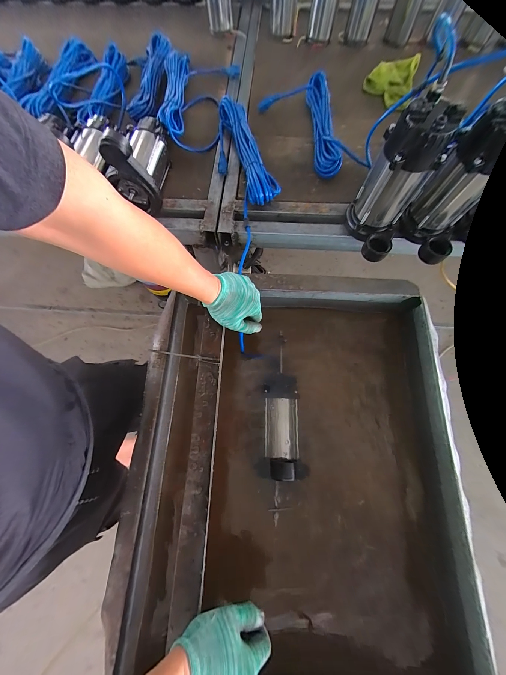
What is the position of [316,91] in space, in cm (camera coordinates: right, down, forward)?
(18.6, -71.8, 68.8)

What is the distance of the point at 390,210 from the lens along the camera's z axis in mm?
507

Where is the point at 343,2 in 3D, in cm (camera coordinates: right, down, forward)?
(31.6, -117.2, 82.4)

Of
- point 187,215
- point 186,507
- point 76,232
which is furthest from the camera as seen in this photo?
point 187,215

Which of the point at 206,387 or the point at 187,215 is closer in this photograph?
the point at 206,387

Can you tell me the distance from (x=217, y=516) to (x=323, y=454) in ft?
0.861

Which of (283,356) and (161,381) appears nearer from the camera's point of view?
(161,381)

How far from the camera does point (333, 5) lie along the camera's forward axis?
82.7 centimetres

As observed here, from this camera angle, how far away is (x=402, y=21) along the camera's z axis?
2.660ft

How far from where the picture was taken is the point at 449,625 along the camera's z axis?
1.468 ft

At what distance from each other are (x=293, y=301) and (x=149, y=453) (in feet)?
1.463

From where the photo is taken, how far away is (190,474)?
1.367ft

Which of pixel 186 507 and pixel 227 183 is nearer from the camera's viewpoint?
pixel 186 507

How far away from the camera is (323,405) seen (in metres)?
0.582

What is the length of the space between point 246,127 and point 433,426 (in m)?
0.858

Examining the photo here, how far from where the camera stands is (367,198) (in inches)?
20.46

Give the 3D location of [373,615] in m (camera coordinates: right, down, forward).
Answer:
(0.214, 0.492, 0.418)

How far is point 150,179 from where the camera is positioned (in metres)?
0.523

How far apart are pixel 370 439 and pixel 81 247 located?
632 mm

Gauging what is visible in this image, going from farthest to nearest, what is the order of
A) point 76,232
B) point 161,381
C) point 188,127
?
1. point 188,127
2. point 161,381
3. point 76,232

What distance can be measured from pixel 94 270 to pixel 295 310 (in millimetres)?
1342

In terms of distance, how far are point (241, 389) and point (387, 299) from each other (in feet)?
1.319

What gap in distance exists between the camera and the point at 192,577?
374mm
